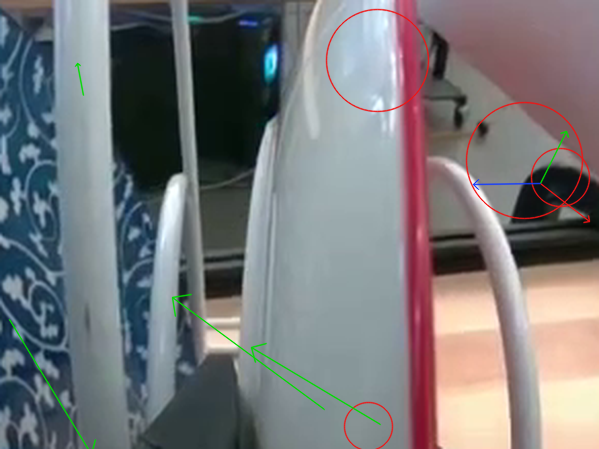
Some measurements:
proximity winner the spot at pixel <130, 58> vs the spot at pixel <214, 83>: The spot at pixel <130, 58>.
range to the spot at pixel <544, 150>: 285 centimetres.
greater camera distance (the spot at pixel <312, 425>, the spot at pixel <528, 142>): The spot at pixel <528, 142>.
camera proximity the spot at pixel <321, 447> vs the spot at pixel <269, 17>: The spot at pixel <321, 447>.
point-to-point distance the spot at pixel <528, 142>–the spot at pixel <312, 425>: 304 centimetres.
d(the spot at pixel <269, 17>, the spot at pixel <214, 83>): 30 centimetres.
